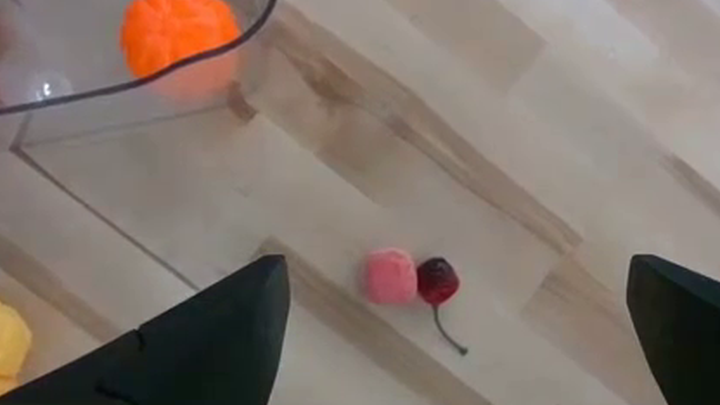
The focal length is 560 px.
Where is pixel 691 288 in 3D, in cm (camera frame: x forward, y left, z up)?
(8.5, -5.3, -1.4)

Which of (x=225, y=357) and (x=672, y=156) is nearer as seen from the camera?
(x=225, y=357)

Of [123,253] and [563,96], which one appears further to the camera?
[563,96]

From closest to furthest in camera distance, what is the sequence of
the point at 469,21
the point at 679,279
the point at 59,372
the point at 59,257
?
the point at 59,372 < the point at 679,279 < the point at 59,257 < the point at 469,21

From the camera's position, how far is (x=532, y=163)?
30.1 cm

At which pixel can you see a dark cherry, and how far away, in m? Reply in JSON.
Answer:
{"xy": [437, 284], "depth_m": 0.273}

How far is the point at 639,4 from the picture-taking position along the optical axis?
0.312 m

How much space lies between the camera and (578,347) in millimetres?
297

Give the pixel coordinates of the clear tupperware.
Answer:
(260, 14)

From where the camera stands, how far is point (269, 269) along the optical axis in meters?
0.101

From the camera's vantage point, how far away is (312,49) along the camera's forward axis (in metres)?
0.296

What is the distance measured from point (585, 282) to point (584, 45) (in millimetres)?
134

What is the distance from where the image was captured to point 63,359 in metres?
0.279

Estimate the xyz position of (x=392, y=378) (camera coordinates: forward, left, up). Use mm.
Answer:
(289, -17, -89)

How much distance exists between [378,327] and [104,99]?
175 mm

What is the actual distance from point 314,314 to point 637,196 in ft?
0.622

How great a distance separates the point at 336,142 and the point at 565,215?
0.130 m

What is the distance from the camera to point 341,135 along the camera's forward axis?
0.967ft

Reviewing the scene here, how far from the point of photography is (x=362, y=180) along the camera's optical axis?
294 mm
